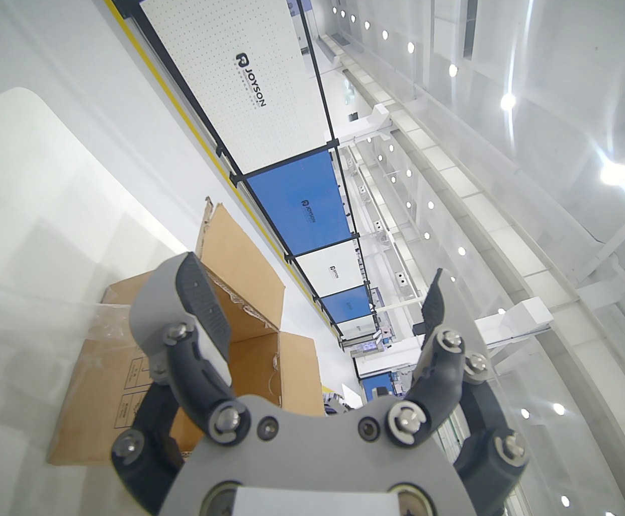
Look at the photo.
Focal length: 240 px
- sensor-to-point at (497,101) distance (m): 3.88
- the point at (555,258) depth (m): 3.73
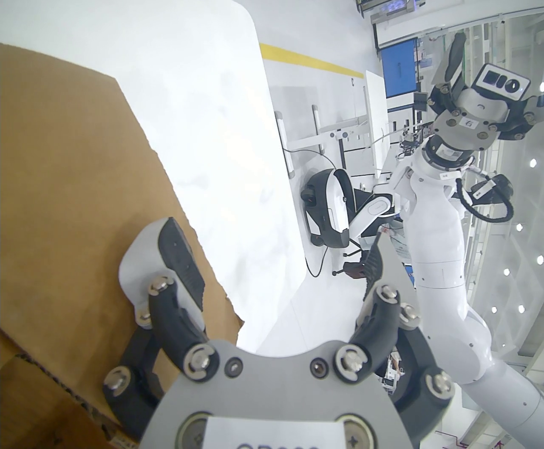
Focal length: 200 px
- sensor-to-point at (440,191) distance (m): 0.31
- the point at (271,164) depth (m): 0.43
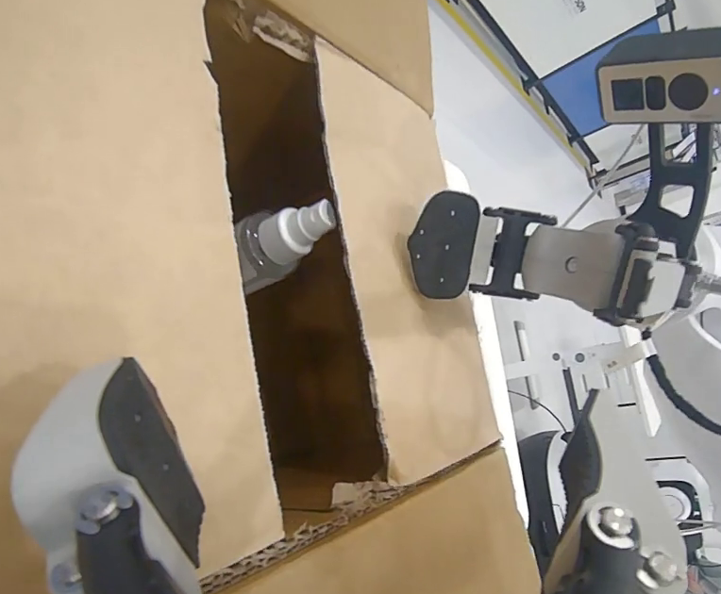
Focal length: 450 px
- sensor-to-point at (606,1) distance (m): 2.99
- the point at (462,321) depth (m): 0.30
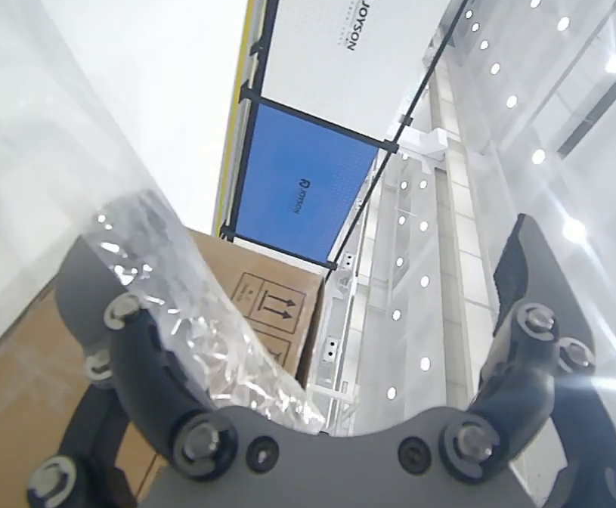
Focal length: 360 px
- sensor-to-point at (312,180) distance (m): 2.78
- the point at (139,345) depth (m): 0.08
